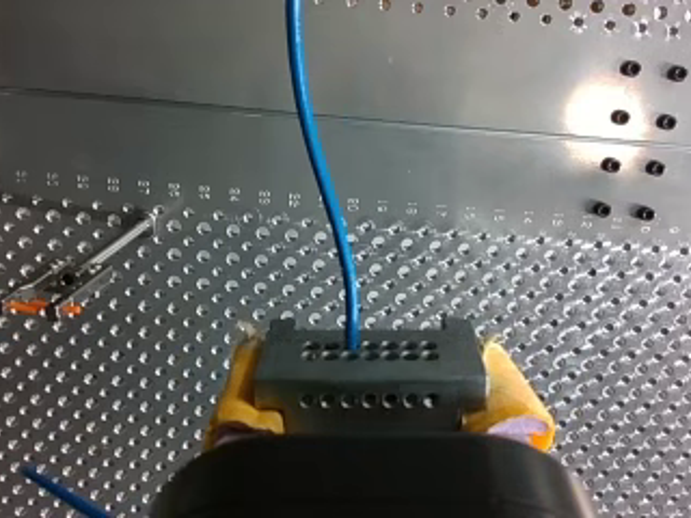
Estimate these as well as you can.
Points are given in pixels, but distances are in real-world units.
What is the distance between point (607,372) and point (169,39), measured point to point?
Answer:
14.9in.
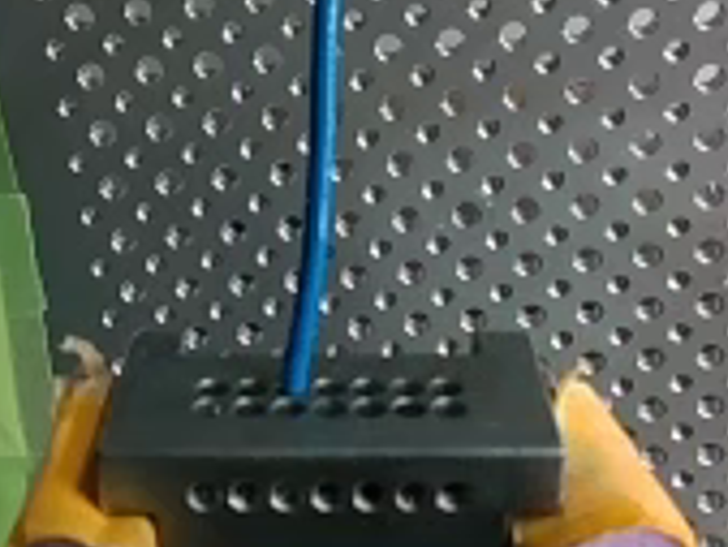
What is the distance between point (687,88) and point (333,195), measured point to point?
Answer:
4.7in.
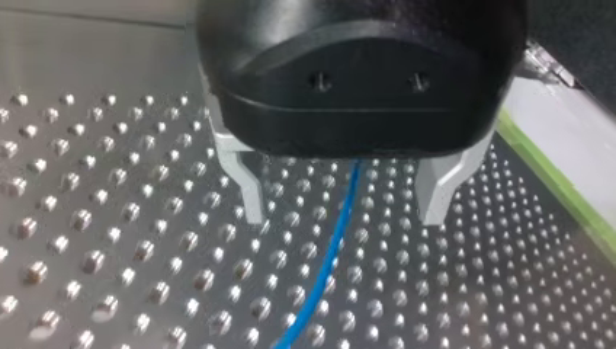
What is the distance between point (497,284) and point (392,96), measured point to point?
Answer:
9.6in.
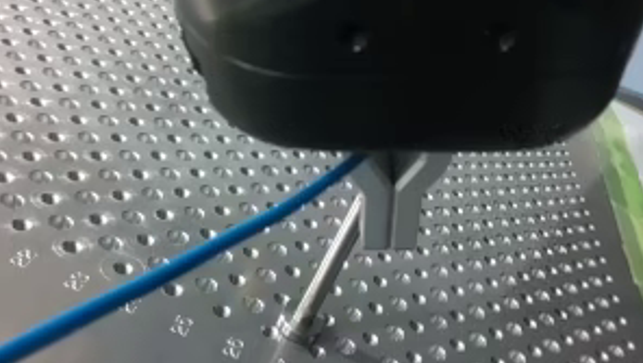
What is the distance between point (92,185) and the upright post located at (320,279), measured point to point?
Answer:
4.3in.
